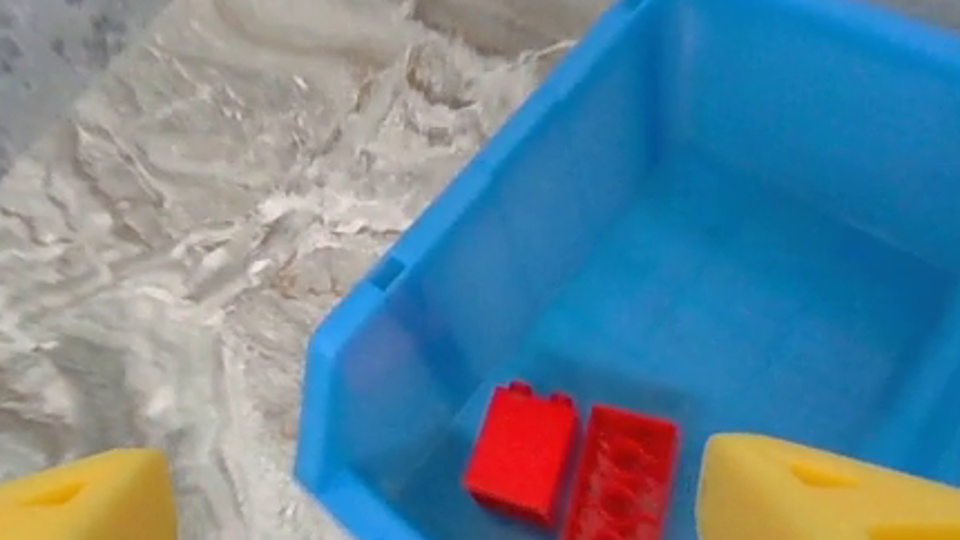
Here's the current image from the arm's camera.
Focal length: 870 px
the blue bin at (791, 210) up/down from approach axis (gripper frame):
down: 108 mm
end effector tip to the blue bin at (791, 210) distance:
318 mm
